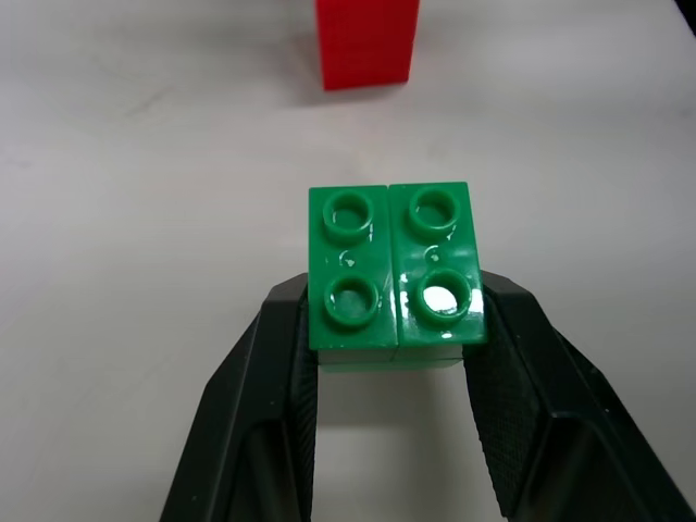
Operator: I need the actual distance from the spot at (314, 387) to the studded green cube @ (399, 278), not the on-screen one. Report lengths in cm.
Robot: 2.9 cm
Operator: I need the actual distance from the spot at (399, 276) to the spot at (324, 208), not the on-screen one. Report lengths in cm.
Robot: 1.9 cm
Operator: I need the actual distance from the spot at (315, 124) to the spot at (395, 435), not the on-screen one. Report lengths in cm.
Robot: 10.1 cm
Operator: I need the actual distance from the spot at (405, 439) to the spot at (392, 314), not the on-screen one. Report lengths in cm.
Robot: 3.3 cm
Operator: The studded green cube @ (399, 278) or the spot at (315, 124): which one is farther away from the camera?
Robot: the spot at (315, 124)
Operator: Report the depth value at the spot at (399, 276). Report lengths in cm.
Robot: 8.0 cm
